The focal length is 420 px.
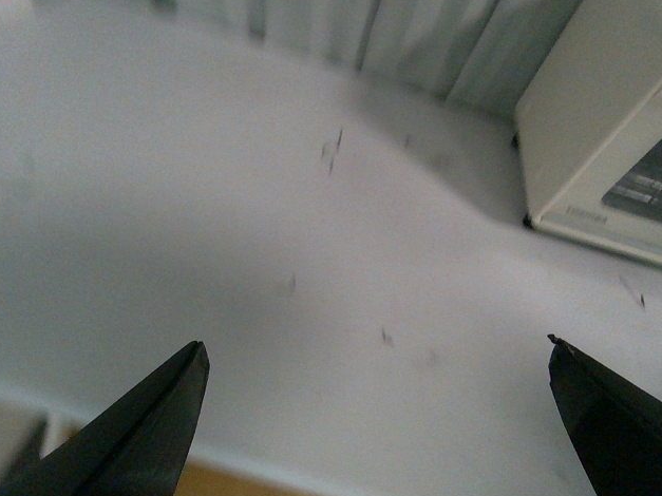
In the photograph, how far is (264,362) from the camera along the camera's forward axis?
29.7cm

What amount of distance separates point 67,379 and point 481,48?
0.502m

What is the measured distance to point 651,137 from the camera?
315 mm

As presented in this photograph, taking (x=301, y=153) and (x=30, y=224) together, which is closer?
(x=30, y=224)

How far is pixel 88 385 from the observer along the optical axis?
26.2 centimetres

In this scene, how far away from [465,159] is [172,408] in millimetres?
481

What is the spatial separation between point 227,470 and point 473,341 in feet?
0.698

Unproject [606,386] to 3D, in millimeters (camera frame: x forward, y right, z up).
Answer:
(80, 53, -27)

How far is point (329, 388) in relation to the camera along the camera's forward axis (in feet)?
0.963

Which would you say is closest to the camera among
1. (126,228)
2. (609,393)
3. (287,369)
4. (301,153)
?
(609,393)

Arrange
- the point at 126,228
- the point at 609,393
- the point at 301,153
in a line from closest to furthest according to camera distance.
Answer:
the point at 609,393 → the point at 126,228 → the point at 301,153

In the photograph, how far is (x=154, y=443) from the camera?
0.248ft

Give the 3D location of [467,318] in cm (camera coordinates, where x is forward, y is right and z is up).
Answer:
(36.0, 11.7, -6.0)

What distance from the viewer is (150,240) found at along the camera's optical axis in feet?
1.132

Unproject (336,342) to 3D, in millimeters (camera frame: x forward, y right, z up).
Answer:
(320, 4, -72)

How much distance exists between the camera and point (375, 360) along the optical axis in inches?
12.46

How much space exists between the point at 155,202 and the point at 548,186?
0.356 meters

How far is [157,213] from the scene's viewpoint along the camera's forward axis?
36.3cm

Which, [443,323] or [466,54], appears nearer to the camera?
[443,323]

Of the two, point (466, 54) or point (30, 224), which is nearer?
point (30, 224)

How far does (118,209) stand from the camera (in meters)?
0.357

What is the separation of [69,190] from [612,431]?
1.321 ft

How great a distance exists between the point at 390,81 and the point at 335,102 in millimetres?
82
